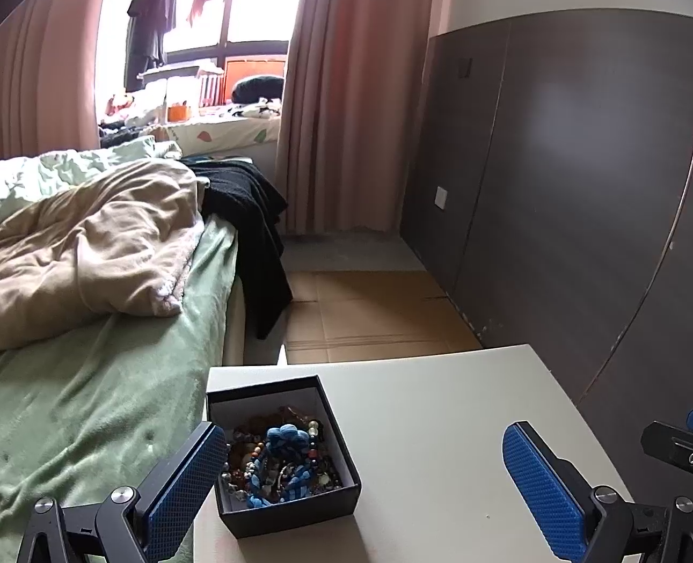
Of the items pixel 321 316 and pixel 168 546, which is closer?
pixel 168 546

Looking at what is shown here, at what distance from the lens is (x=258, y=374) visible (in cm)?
35.4

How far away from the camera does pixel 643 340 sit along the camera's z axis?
1.555ft

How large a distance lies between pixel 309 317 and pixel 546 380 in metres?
0.913

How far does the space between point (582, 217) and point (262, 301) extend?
972mm

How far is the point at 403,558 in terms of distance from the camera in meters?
0.189

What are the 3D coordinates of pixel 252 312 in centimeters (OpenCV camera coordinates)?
(-31.0, 9.7, 105.6)

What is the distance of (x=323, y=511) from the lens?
202 millimetres

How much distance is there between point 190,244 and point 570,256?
2.890 ft

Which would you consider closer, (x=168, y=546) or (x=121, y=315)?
(x=168, y=546)

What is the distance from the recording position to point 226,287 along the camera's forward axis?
0.608 m

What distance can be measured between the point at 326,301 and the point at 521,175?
840 mm

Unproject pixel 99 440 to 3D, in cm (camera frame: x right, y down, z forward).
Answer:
(-26.2, 15.1, 24.2)

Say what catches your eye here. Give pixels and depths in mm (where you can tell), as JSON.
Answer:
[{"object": "small black box", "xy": [285, 507], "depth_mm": 182}, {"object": "beige duvet", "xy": [71, 255]}, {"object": "floor", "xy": [377, 314], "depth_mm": 1231}, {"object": "white table", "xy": [441, 470], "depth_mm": 265}, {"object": "bed", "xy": [65, 400]}]

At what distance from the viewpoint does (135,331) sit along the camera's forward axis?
0.393 metres

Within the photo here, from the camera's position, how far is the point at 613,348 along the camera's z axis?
1.827 feet

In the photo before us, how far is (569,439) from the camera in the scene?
285mm

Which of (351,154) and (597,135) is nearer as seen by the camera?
(597,135)
